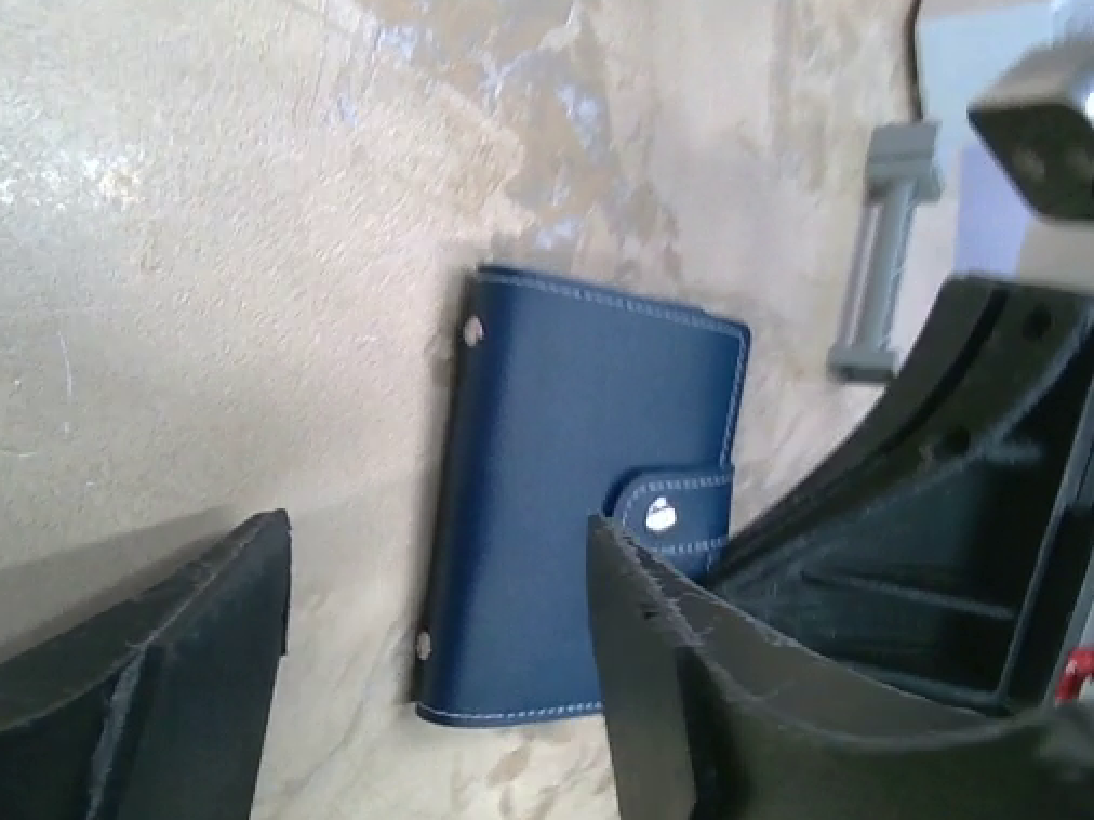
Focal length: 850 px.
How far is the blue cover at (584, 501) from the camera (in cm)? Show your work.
Real span ≈ 10.2 cm
Edges: (554, 717), (614, 291)
Span in the image = √((614 - 554)² + (717 - 291)²) = 430 px
Distance = focal length · real span / span in the image = 850 · 10.2 / 430 = 20.2 cm
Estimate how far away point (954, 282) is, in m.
0.225
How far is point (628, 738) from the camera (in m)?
0.110
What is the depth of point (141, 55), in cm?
13.1
